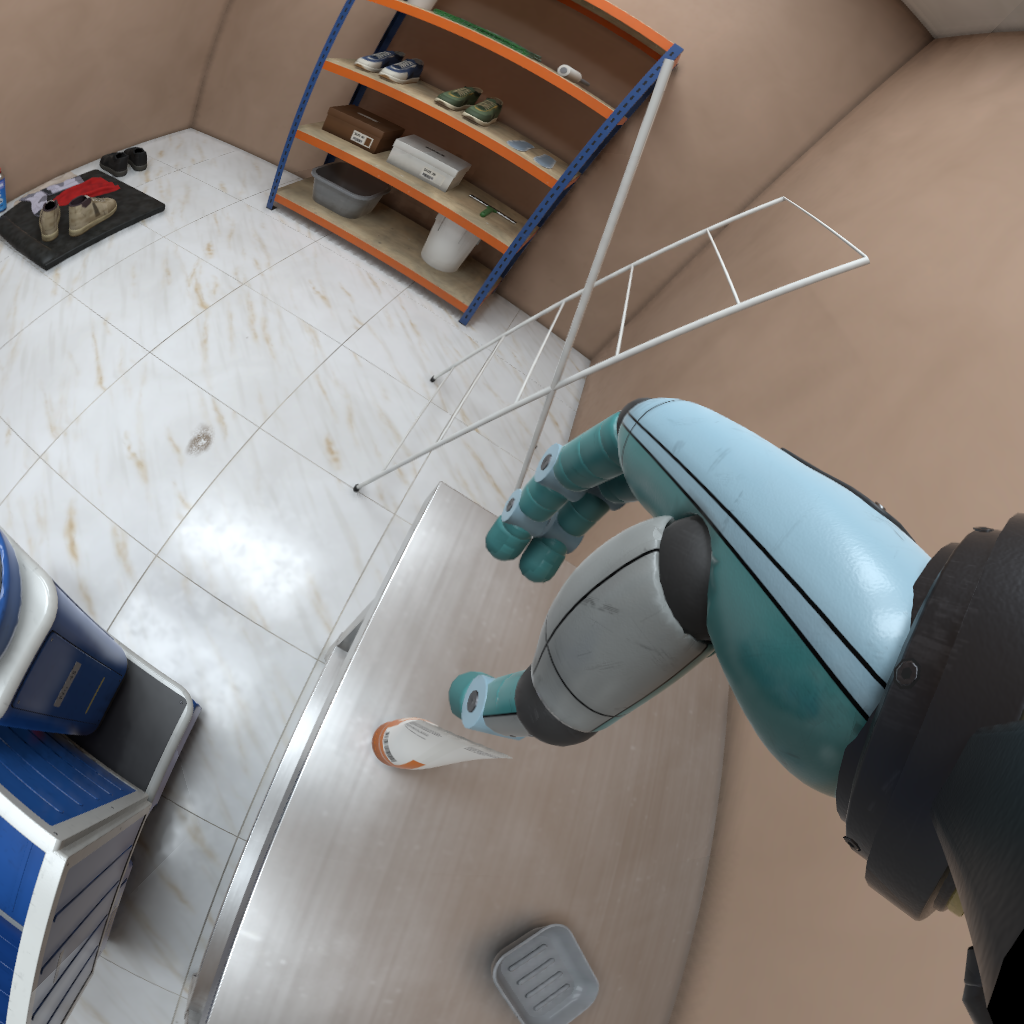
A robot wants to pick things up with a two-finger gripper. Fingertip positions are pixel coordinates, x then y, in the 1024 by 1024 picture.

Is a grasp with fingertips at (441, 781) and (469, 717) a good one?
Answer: Yes

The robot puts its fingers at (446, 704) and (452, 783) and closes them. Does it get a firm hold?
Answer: Yes

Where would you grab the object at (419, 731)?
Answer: [[434, 714], [464, 775]]

